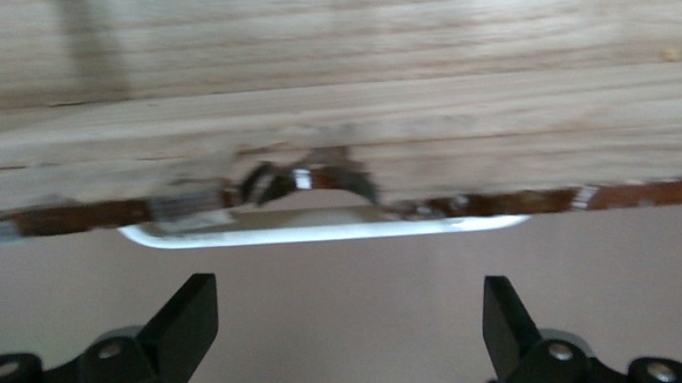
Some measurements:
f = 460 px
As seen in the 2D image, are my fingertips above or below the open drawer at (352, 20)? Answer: Below.
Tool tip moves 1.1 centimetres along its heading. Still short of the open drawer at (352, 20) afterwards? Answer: Yes.
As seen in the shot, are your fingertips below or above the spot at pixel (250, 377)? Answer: Above.
